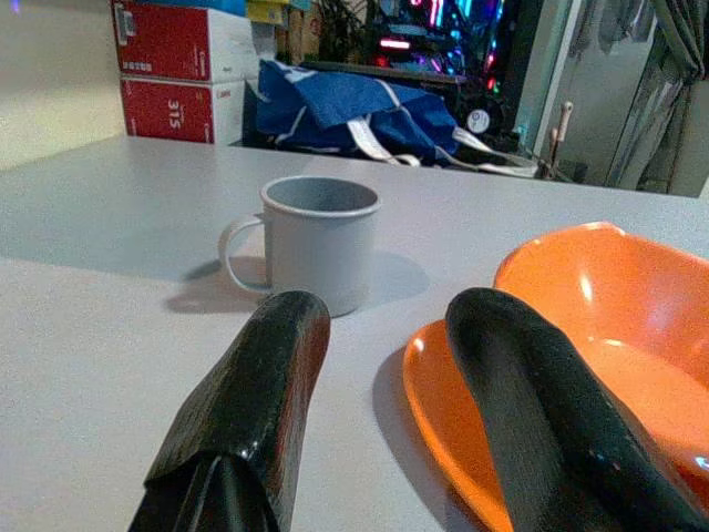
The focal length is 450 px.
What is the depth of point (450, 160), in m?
0.780
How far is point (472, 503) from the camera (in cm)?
18.0
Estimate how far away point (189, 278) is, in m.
0.336
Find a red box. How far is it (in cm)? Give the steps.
Pixel: (183, 111)
Opposite edges: (123, 109), (242, 113)
Span in pixels = sqrt((242 - 123)**2 + (113 - 109)**2) = 119 px
Actual span ~ 18.7 cm
Depth = focal length * actual span / span in pixels = 450 * 18.7 / 119 = 70.7 cm
